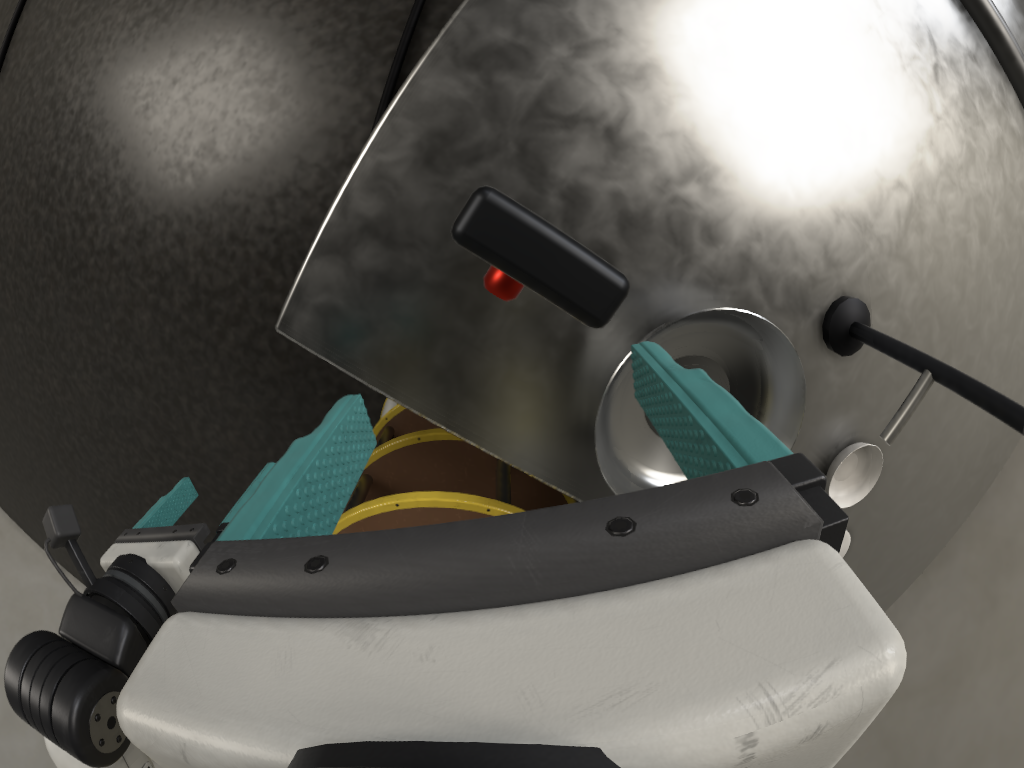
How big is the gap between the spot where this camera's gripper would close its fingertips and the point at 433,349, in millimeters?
455

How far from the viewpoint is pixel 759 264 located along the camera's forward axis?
586 mm

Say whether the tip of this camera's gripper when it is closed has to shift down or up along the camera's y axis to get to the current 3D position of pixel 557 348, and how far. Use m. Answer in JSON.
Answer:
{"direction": "up", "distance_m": 0.054}

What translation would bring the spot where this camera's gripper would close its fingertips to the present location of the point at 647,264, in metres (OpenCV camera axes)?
(0.187, -0.165, 0.401)

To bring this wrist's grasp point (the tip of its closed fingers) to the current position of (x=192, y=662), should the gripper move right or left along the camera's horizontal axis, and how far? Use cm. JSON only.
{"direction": "left", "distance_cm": 4.1}

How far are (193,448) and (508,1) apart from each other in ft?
6.61

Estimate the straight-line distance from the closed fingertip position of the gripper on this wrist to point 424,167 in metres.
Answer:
0.46

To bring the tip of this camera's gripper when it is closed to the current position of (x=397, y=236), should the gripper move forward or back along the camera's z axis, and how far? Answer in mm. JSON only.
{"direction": "forward", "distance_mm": 382}

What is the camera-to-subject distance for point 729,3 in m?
0.44

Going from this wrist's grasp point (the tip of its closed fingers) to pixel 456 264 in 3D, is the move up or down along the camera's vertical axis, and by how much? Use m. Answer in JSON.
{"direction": "up", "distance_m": 0.160}

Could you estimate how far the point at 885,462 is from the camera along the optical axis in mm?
728

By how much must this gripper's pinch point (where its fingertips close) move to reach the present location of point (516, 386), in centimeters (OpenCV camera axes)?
(1.2, -0.1, 46.3)

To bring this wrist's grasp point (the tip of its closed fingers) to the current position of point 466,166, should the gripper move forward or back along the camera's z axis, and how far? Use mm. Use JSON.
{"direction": "forward", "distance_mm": 351}

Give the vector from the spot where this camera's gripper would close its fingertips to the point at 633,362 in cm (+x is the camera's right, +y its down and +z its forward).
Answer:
(5.4, -1.3, -0.7)

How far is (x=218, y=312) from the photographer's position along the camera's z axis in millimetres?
1466

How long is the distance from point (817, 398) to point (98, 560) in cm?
367.6

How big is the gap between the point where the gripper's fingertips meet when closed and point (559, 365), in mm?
459

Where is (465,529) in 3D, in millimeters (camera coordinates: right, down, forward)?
(-8, 24, 73)

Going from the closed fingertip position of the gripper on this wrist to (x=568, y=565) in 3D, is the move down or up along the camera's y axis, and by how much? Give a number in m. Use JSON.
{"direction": "down", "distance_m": 0.020}

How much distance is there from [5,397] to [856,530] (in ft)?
12.84
